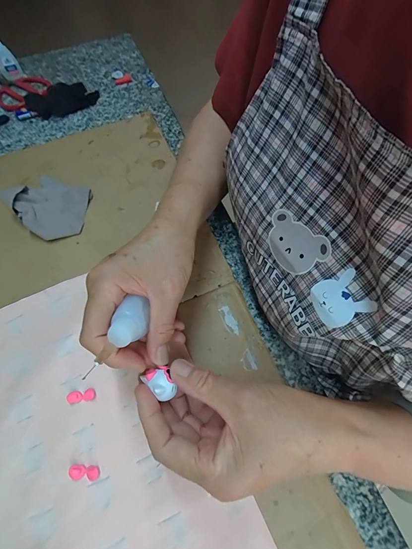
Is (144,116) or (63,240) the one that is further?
(144,116)

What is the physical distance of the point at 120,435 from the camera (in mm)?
236

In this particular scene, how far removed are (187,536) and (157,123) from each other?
1.654ft

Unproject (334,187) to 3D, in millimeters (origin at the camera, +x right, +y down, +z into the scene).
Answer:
(83, -56, 179)

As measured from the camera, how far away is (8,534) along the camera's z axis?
210mm

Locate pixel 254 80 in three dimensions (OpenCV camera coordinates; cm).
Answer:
(3.9, -15.3, 22.0)

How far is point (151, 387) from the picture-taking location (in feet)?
0.646

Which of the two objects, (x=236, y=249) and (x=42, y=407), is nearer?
(x=42, y=407)

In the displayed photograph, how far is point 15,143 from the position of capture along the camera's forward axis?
451 mm

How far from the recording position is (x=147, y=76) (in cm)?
52.2

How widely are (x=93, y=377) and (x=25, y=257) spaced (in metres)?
0.175

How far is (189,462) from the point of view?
16.3 centimetres

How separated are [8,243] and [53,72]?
1.398 feet

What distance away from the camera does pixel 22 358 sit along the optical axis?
0.272m

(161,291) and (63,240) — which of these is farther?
(63,240)

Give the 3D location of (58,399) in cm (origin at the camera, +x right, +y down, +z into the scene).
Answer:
(-13.3, 11.3, 25.2)

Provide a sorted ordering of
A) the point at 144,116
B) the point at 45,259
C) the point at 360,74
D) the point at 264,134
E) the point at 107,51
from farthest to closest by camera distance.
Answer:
the point at 107,51 → the point at 144,116 → the point at 45,259 → the point at 264,134 → the point at 360,74

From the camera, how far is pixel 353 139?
14.7cm

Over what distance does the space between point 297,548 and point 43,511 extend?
191 millimetres

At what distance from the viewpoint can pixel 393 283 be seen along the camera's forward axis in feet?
0.488

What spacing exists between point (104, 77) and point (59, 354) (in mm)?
523

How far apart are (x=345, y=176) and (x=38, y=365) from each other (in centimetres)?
30.3

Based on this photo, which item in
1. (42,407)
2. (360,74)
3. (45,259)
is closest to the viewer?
(360,74)
